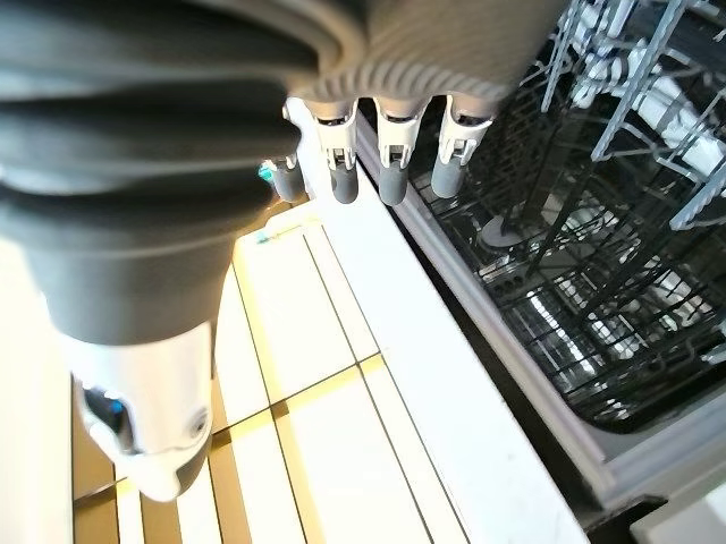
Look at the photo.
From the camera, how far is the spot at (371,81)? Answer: About 7.3 cm from the camera.
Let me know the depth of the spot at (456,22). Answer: 6.0 cm or so.
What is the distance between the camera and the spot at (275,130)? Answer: It's 6.0 cm away.
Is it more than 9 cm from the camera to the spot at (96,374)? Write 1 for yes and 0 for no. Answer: 0
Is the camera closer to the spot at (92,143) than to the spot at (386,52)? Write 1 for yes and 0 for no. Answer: 1
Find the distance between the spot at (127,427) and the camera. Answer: The depth is 6.8 cm.
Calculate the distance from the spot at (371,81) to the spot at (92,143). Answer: Roughly 5.2 cm.
